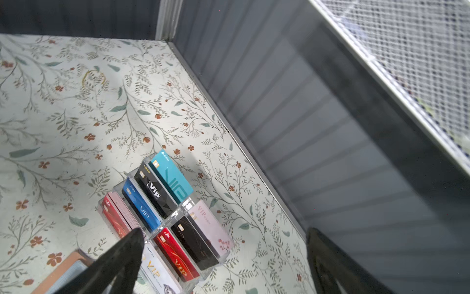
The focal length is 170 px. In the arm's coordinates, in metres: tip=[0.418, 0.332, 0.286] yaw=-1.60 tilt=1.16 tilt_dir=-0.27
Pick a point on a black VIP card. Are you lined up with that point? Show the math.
Black VIP card: pixel (185, 232)
Spot straight below the gripper: (152, 259)
Gap right in the picture ≈ 0.038 m
Gap up in the picture ≈ 0.034 m
Picture right, in the arm's axes = (cos(yaw), sin(yaw)) = (cos(-1.60), sin(-1.60)) = (-0.029, -1.000)
Picture up, in the arm's axes = (-sin(yaw), cos(yaw)) = (1.000, -0.029)
Move = gap right × picture right + gap up × picture up = 0.038 × (-0.029, -1.000) + 0.034 × (1.000, -0.029) = (0.033, -0.039) m
Target = tip + move = (0.418, 0.332) + (0.033, -0.039) = (0.451, 0.293) m
Distance to move = √(0.033² + (-0.039)²) = 0.051 m
Lined up (within 0.02 m)? 0.051 ≥ 0.02, so no
